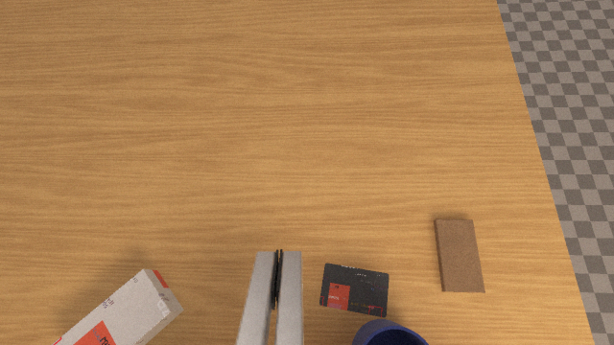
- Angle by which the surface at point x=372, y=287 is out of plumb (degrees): 90 degrees
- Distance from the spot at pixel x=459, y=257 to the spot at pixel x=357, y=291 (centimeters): 13.9cm
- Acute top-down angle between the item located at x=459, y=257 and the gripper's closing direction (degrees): 87 degrees
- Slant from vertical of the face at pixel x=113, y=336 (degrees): 90 degrees
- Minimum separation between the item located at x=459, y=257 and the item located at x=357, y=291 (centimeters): 6.6cm
